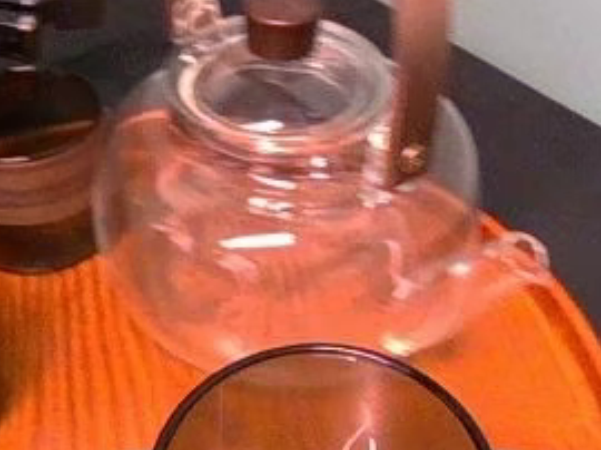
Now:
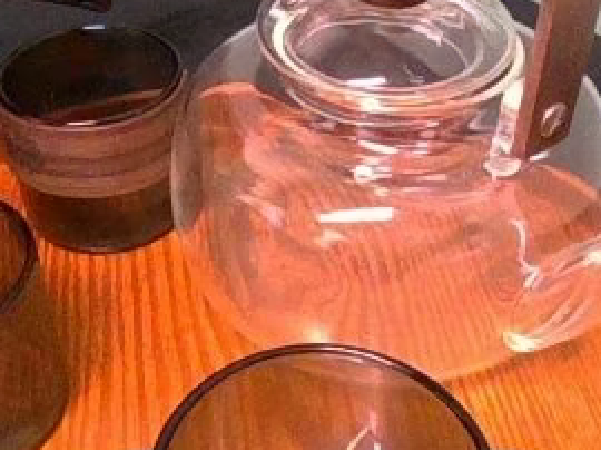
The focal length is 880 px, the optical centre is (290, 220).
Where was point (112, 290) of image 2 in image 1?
[43, 308]
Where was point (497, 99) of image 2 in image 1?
[371, 139]
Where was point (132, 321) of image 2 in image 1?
[62, 335]
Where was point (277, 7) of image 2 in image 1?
[186, 54]
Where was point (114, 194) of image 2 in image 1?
[44, 222]
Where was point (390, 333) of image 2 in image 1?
[287, 339]
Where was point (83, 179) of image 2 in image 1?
[16, 208]
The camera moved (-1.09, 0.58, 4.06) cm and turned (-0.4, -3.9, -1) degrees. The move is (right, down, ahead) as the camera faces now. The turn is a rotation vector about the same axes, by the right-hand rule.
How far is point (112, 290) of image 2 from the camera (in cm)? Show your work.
Same point in image 1: (43, 308)
Lens distortion: small
Corrected for the turn = (43, 308) rotated by (0.4, 3.9, 1) degrees = (105, 297)
Parallax in x = 105 - 112 = -7 px, too small to triangulate
Depth: about 31.2 cm
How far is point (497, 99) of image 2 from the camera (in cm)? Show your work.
Same point in image 1: (371, 139)
Lens distortion: small
Corrected for the turn = (371, 139) rotated by (0.4, 3.9, 1) degrees = (433, 134)
Parallax in x = 433 - 497 = -64 px
Pixels from centre = 433 - 290 = 143 px
Depth = (focal length * move right - pixels from centre * move ahead) / parallax = (880 * (-1.09) - 143 * 4.06) / (-64) = (-959.2 - 580.58) / (-64) = -1539.78 / (-64) = 24.1 cm
